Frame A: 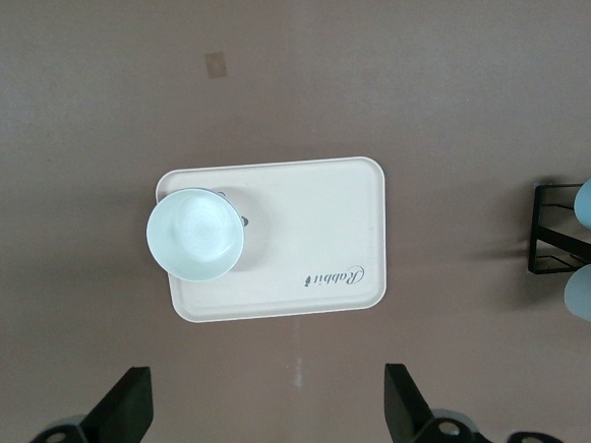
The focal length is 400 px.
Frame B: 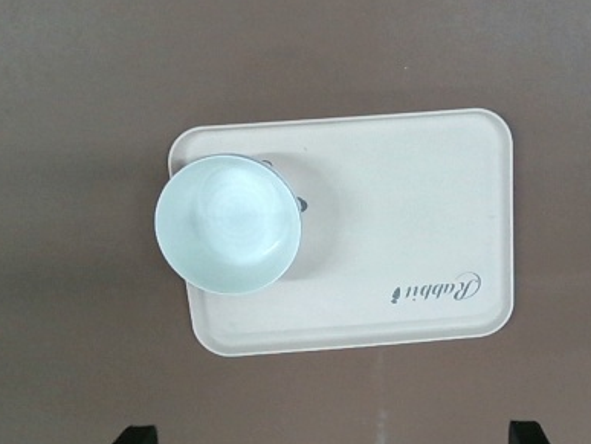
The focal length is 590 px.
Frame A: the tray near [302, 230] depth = 55 centimeters.
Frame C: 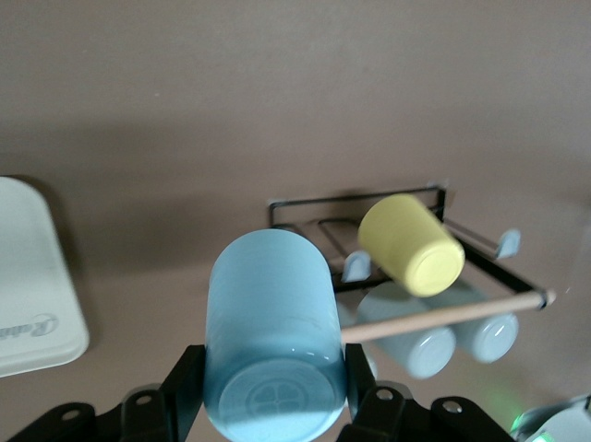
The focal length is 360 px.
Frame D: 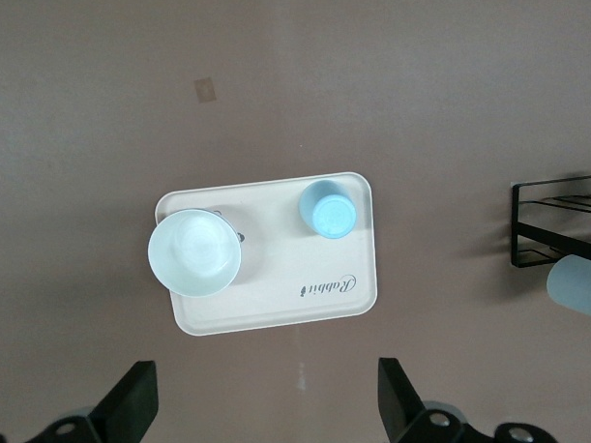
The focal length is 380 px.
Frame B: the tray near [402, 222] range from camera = 54 centimeters.
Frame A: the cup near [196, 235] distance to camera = 53 centimeters.
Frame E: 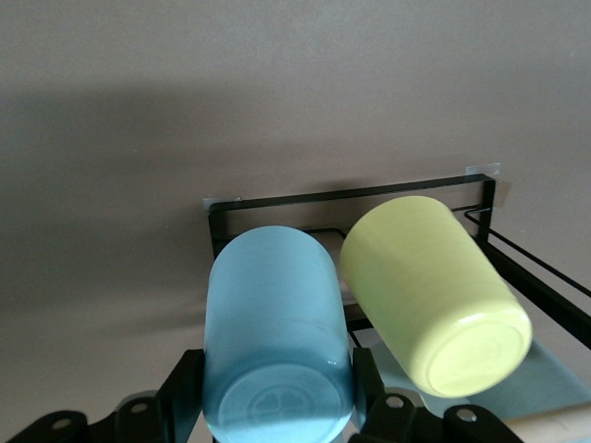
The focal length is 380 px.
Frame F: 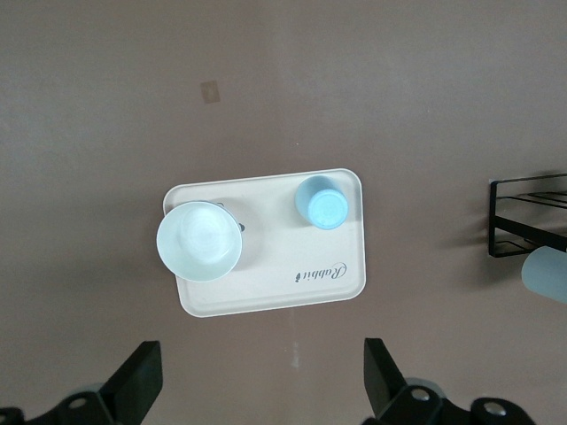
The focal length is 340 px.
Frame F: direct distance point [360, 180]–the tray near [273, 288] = 23 centimeters.
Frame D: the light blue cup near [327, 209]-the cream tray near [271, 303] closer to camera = The light blue cup.
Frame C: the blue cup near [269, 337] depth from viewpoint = 13 centimeters.
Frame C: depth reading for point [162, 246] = 40 centimeters.
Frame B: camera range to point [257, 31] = 51 centimeters.
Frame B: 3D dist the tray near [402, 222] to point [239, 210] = 15 centimeters.
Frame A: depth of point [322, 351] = 60 centimeters.
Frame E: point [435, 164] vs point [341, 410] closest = Point [341, 410].
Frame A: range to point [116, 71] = 49 centimeters.
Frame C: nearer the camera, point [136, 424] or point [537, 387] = Point [136, 424].
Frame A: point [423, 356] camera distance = 61 centimeters.
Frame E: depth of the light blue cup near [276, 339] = 13 centimeters.
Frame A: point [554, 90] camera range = 53 centimeters.
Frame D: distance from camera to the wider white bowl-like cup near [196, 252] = 52 centimeters.
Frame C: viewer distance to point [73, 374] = 43 centimeters.
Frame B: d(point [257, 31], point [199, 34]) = 5 centimeters.
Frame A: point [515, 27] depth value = 50 centimeters.
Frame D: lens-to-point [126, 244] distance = 53 centimeters.
